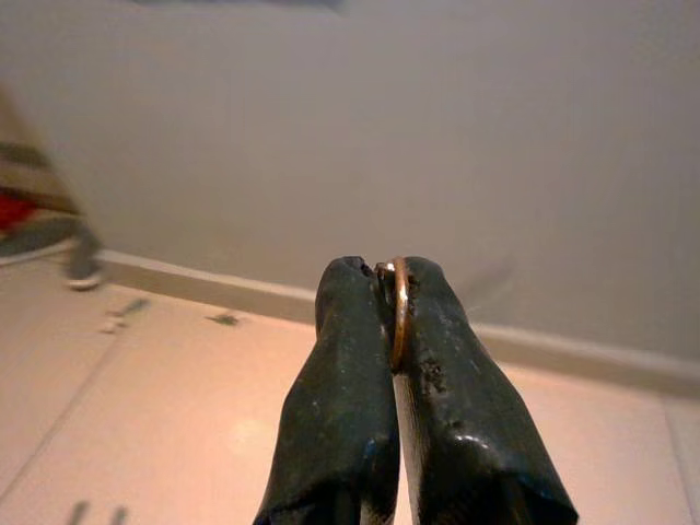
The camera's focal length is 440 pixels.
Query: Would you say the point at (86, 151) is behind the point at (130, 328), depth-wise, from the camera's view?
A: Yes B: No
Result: B
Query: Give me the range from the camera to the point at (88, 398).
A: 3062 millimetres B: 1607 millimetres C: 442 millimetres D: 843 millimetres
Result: D
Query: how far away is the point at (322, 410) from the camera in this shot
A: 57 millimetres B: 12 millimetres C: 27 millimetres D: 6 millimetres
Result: A
